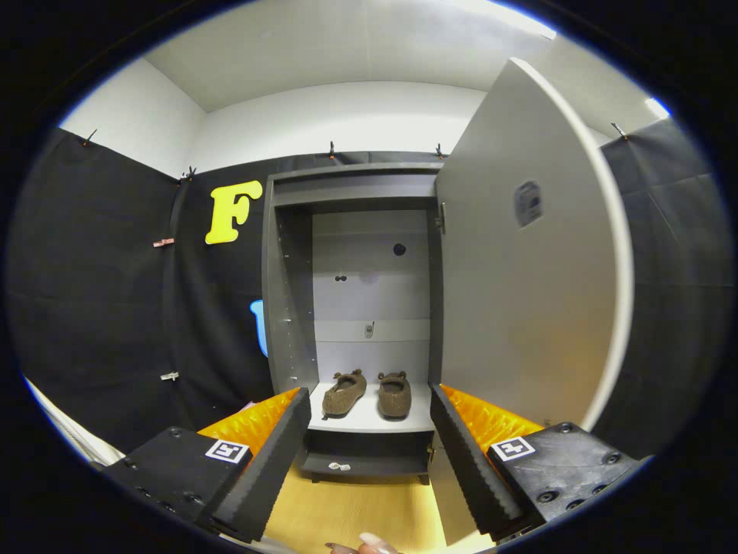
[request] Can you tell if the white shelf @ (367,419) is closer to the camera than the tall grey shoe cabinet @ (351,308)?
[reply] Yep.
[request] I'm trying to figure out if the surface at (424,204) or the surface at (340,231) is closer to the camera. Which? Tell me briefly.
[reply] The surface at (424,204), by the look of it.
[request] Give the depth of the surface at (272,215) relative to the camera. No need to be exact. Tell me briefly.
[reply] 19 inches or so.
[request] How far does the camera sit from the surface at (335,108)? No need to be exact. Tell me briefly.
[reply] I'd say 39 inches.
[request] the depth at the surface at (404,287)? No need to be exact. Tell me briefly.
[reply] I'd estimate 28 inches.
